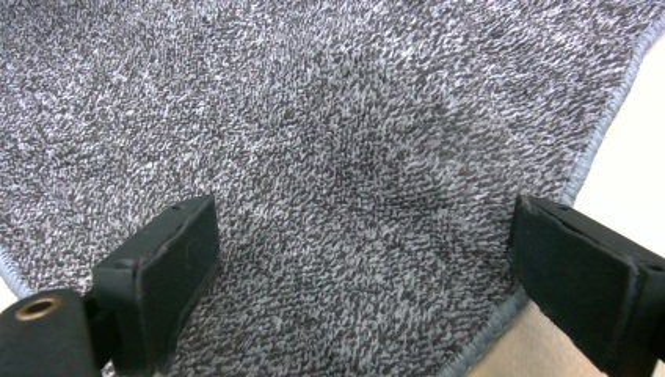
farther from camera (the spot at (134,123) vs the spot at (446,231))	the spot at (134,123)
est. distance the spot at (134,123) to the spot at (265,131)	4.8cm
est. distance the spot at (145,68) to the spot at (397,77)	9.5cm
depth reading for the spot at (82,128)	12.0cm
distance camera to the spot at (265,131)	11.1cm
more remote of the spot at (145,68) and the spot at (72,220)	the spot at (145,68)
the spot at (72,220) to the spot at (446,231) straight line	11.2cm
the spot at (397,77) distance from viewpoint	11.5cm
